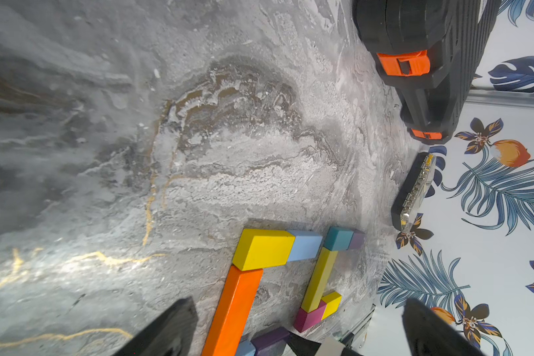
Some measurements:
Left/right offset of the purple block at (x=269, y=343) with respect to the end effector?
A. 3 centimetres right
B. 3 centimetres left
Answer: B.
Along the approach axis, how far is the purple block at (x=269, y=343) ahead of the jaws?
A. 3 centimetres
B. 9 centimetres
C. 5 centimetres
D. 16 centimetres
Answer: B.
Straight-line distance, gripper fingertips to the orange block at (x=236, y=297)?
A. 11 centimetres
B. 24 centimetres
Answer: A.
Straight-line distance, gripper fingertips to the teal block at (x=340, y=235)?
A. 12 centimetres
B. 23 centimetres
Answer: B.
Give me the fingertip distance to the short yellow block at (x=263, y=250).
A. 4 centimetres
B. 3 centimetres
C. 7 centimetres
D. 10 centimetres
Answer: D.
